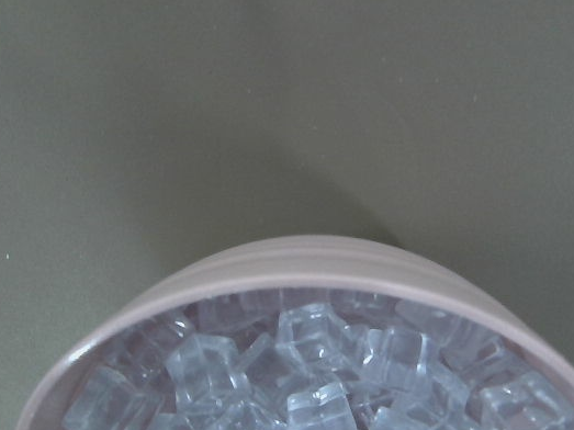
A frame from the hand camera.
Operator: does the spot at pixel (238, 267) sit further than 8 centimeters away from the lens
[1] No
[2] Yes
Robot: [2] Yes
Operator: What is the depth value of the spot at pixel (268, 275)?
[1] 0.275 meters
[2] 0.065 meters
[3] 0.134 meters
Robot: [3] 0.134 meters
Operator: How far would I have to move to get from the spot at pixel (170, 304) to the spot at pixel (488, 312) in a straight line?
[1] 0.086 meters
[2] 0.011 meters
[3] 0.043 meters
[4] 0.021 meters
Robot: [1] 0.086 meters
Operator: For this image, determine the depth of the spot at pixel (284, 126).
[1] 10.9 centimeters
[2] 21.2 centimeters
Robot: [2] 21.2 centimeters
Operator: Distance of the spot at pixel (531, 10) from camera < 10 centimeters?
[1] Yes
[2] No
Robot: [2] No
